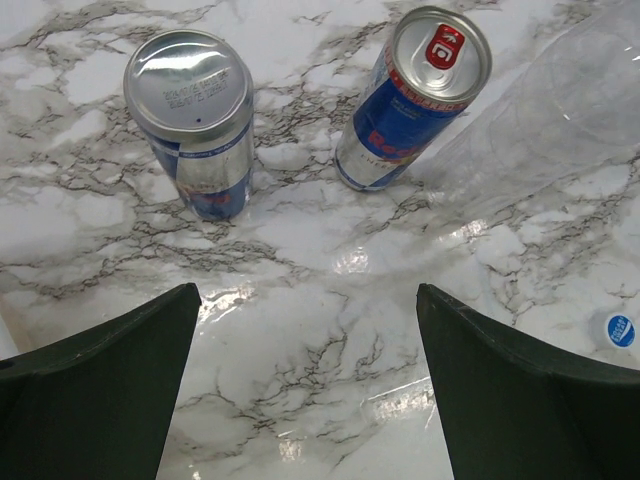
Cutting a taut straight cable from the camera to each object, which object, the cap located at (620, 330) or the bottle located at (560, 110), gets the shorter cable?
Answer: the bottle
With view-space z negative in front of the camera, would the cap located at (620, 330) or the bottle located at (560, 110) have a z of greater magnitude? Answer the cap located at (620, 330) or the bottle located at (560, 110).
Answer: the cap
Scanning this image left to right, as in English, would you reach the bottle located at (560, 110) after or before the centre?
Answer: after
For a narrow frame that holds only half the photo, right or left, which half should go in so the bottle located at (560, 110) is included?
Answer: right
